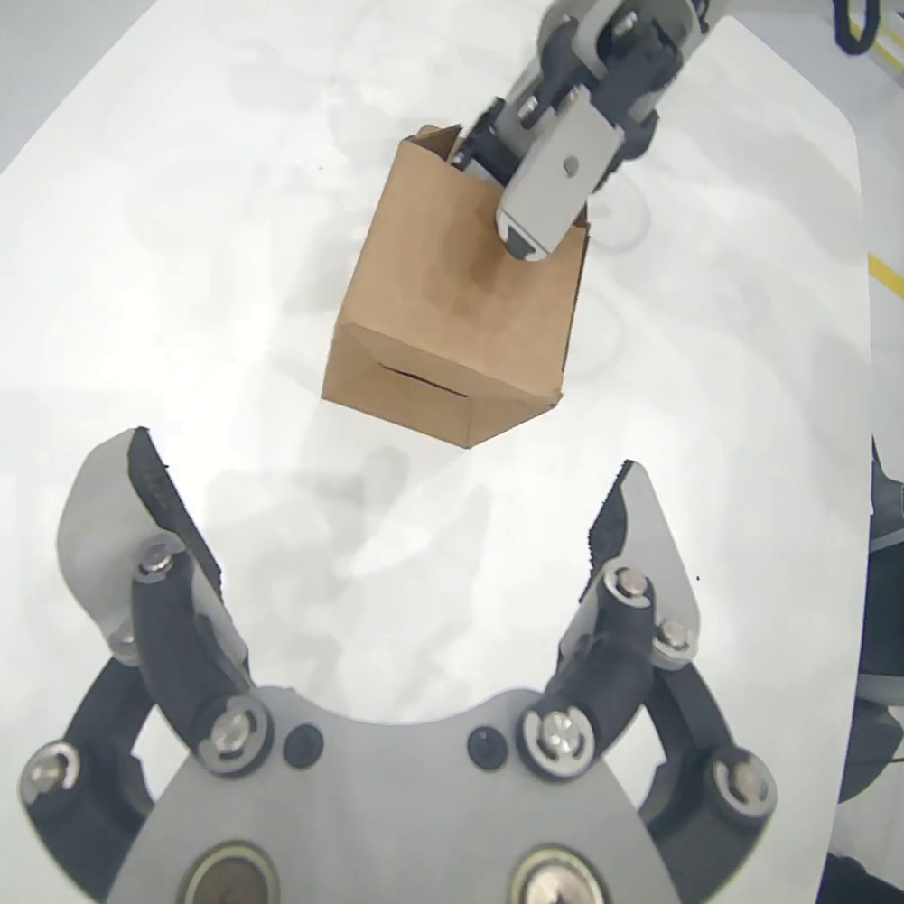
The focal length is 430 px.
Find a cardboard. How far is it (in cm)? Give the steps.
Position in the image: (451, 337)
Edges: (361, 252), (571, 326)
Size in the image = sqrt((571 - 361)^2 + (326 - 252)^2) = 223 px
Real size: about 7.9 cm
Distance from the camera = focal length * real size / size in the image = 430 * 7.9 / 223 = 15.2 cm
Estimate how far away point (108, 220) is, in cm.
20.1
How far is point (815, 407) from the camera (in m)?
0.311
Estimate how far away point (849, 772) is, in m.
0.261
